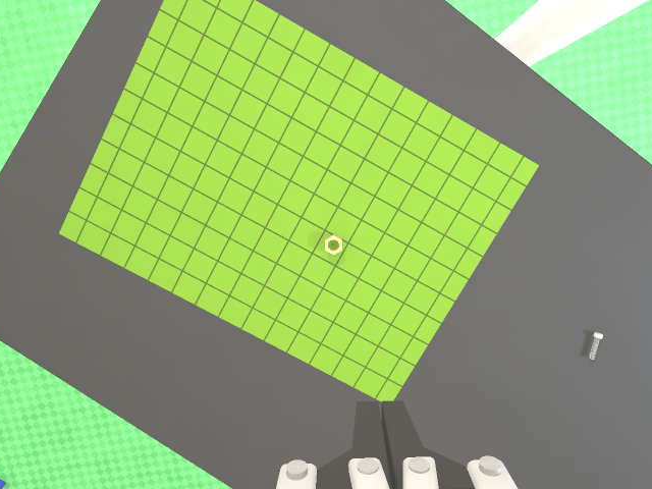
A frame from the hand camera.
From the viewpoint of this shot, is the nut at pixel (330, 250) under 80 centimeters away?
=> yes
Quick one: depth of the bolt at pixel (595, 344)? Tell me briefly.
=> Somewhere near 43.1 centimeters.
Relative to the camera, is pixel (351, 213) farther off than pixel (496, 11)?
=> no
